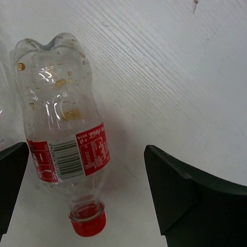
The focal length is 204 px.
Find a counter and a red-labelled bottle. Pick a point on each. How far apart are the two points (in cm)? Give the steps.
Counter: at (187, 78), depth ≈ 18.3 cm
Red-labelled bottle: at (64, 140), depth ≈ 13.6 cm
Offset across the image ≈ 11.8 cm
Depth offset = 18.3 − 13.6 = 4.7 cm
Total distance = √(offset across the image² + depth offset²) = √(11.8² + 4.7²) = 12.7 cm
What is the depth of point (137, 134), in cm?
19.5
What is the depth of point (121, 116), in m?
0.193
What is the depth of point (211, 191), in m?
0.067
